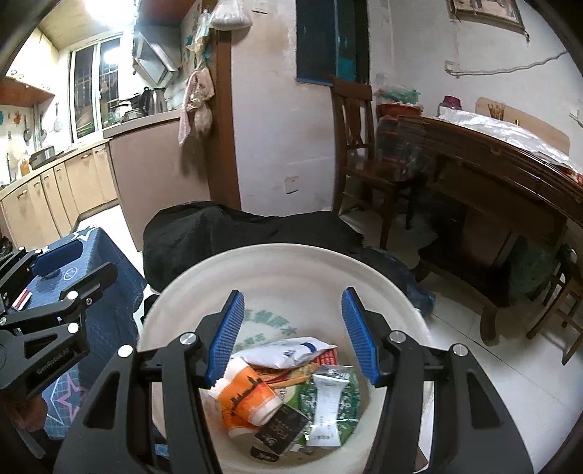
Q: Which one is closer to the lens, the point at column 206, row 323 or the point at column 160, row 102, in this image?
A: the point at column 206, row 323
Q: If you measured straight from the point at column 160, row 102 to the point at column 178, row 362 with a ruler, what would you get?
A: ~60.1 inches
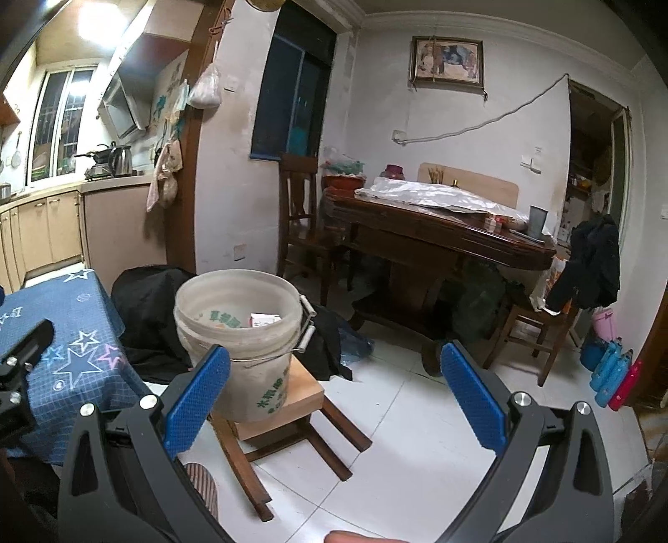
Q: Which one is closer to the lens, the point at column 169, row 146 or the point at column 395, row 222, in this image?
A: the point at column 395, row 222
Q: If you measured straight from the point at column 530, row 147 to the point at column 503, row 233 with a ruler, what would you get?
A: ~43.3 inches
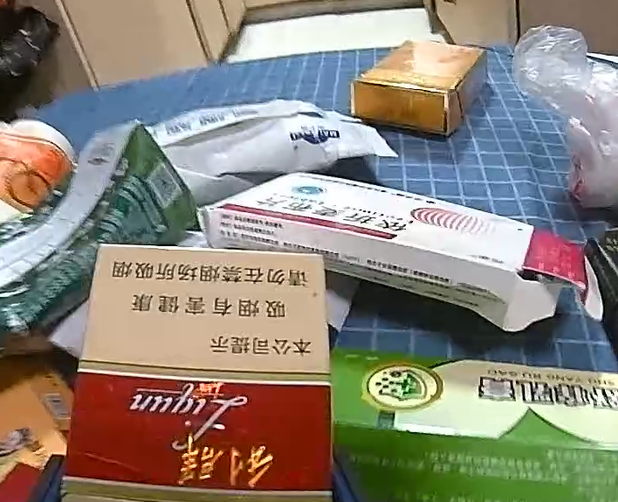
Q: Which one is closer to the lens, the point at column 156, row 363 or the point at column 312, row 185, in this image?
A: the point at column 156, row 363
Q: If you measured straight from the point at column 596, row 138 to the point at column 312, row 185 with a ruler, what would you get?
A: ~4.5 inches
